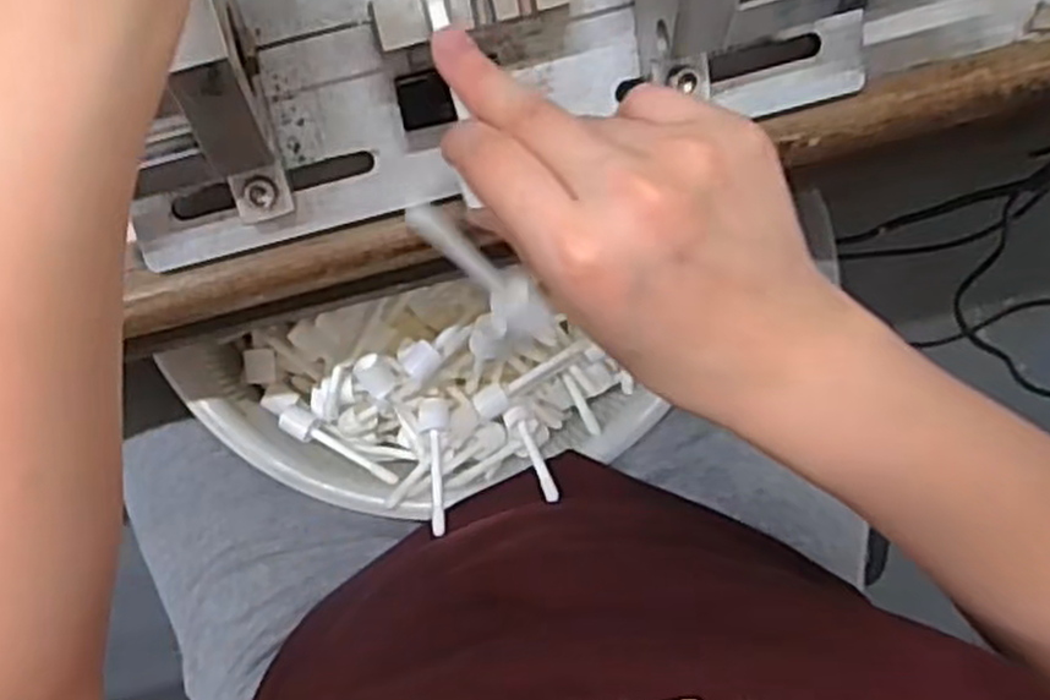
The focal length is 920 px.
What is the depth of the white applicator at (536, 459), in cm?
54.8
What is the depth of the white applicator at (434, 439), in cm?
54.4
